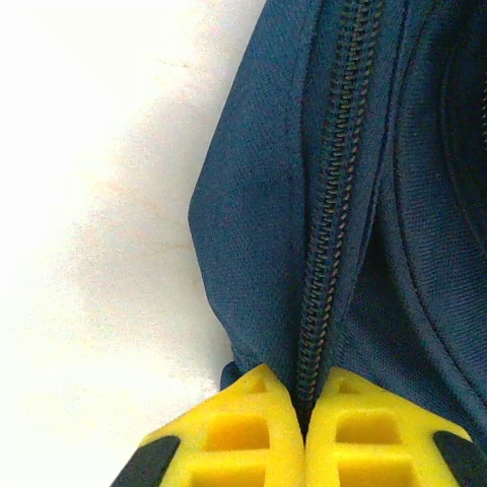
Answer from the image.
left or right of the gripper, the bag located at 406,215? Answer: right
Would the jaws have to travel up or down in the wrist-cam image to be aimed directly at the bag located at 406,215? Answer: up
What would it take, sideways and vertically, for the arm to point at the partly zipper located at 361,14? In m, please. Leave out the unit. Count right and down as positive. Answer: 0.010, -0.078
